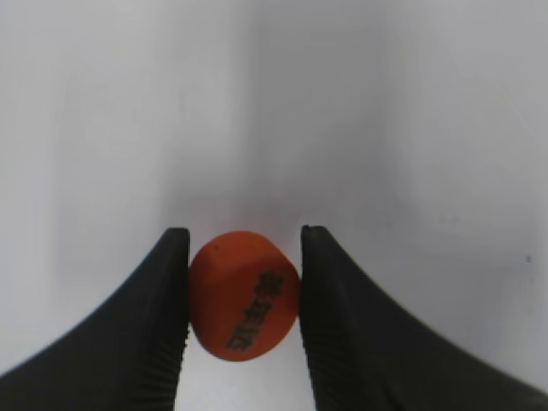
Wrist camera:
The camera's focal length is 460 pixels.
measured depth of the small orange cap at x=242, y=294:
4 in
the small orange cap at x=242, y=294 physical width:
1 in
